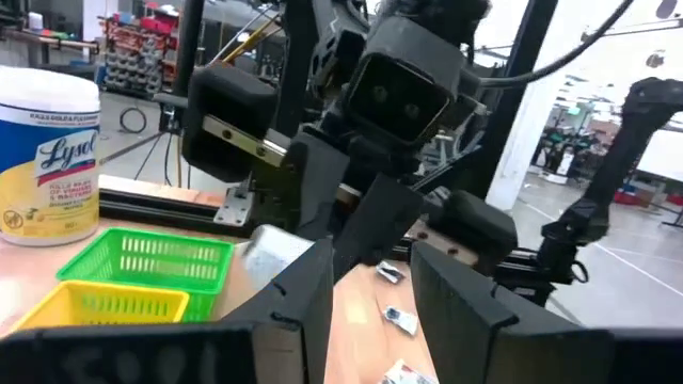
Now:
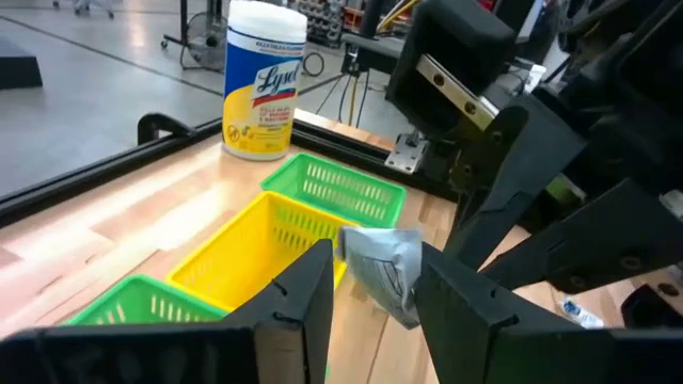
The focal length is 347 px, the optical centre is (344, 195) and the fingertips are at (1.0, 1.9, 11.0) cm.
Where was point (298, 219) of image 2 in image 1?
[111, 304]
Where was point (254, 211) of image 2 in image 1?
[49, 308]
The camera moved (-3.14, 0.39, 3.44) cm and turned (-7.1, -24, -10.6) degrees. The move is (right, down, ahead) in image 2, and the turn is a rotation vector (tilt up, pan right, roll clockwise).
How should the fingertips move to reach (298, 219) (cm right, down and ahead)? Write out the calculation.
Match in image 1: (111, 304)
Lens distortion: small, but the shift is too small to rely on once the turn is undone
Estimated depth: about 36.6 cm
Right of the camera = (x - centre x) * depth / focal length = (298 - 344) * 36.6 / 347 = -4.9 cm
Down from the camera = (y - centre y) * depth / focal length = (219 - 195) * 36.6 / 347 = 2.5 cm
Offset = (right, down, depth) - fingertips = (-4.9, 2.5, 36.6) - (1.0, 1.9, 11.0) = (-5.9, 0.6, 25.6) cm
Is that point where the fingertips would close? no
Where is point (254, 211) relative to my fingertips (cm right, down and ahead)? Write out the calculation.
Match in image 1: (49, 308)
Lens distortion: small, but the shift is too small to rely on once the turn is undone
Estimated depth: about 34.5 cm
Right of the camera = (x - centre x) * depth / focal length = (254 - 344) * 34.5 / 347 = -8.9 cm
Down from the camera = (y - centre y) * depth / focal length = (211 - 195) * 34.5 / 347 = 1.6 cm
Offset = (right, down, depth) - fingertips = (-8.9, 1.6, 34.5) - (1.0, 1.9, 11.0) = (-9.9, -0.3, 23.5) cm
Is that point where the fingertips would close? no
